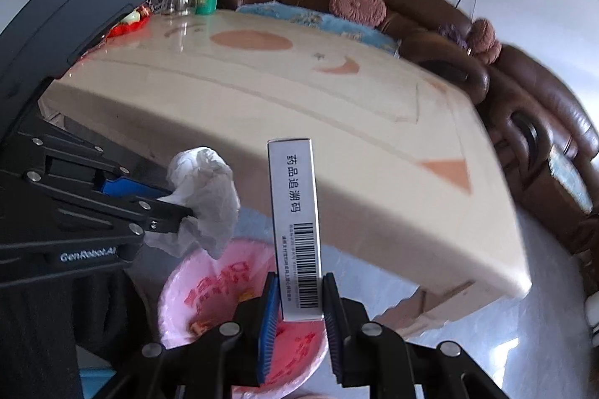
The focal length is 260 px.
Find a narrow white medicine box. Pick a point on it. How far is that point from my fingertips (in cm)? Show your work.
Where the fingertips would meet: at (304, 289), depth ≈ 12.9 cm
Narrow white medicine box: at (295, 217), depth ≈ 11.1 cm
Ahead = object depth − fingertip depth = 11.1 − 12.9 = -1.8 cm
Right of the fingertips ≈ -0.4 cm
Down from the fingertips ≈ -3.7 cm
Straight-line distance = √(ahead² + right² + down²) = √((-1.8)² + (-0.4)² + (-3.7)²) = 4.1 cm
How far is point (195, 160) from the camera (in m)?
0.165
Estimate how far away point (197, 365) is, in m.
0.058
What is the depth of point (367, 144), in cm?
31.7
